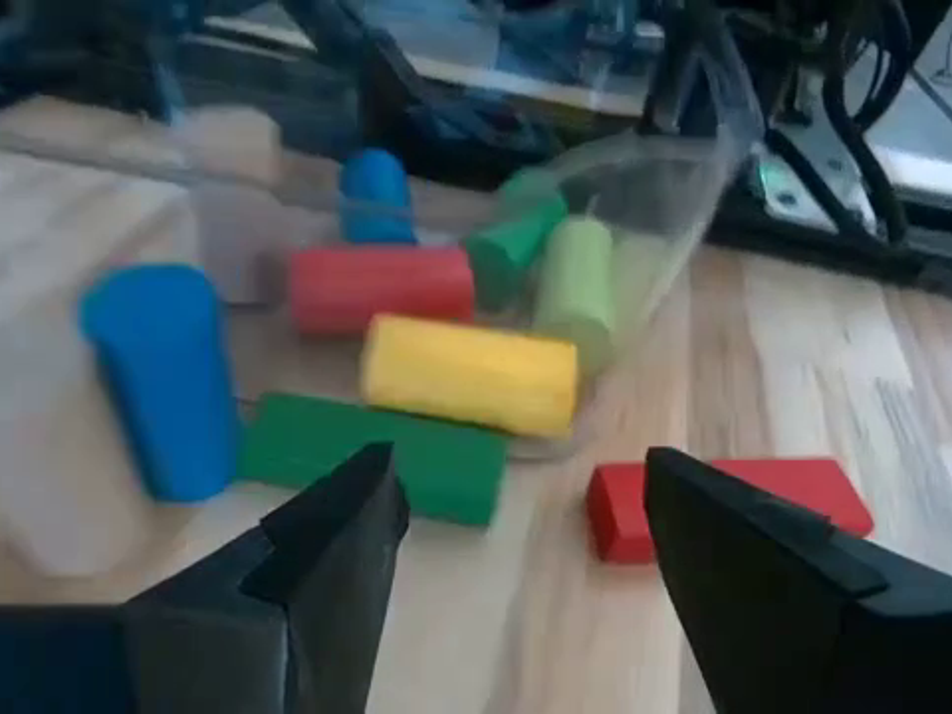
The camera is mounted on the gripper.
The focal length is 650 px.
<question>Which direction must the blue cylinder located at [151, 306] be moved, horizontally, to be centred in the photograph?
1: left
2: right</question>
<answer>2: right</answer>
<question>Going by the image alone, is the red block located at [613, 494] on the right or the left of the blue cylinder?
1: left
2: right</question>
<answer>2: right</answer>
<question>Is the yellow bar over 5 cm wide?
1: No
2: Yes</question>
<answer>1: No</answer>
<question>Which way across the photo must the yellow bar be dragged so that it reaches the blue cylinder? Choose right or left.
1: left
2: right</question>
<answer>1: left</answer>
